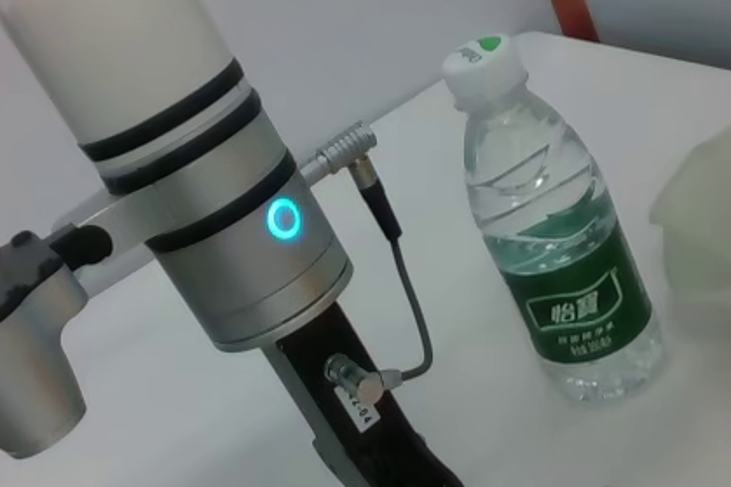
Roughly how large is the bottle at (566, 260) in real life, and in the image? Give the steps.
True size: about 18.2 cm
Opposite edges: (467, 44), (628, 394)
Size in the image = sqrt((628 - 467)^2 + (394 - 44)^2) = 385 px
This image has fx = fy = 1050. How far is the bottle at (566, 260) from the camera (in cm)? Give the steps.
Depth = focal length * true size / size in the image = 1050 * 18.2 / 385 = 49.6 cm
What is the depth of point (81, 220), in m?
0.328
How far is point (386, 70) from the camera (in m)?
0.943
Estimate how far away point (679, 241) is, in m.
0.496
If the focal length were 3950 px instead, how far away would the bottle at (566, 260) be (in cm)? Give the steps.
Depth = focal length * true size / size in the image = 3950 * 18.2 / 385 = 186.7 cm
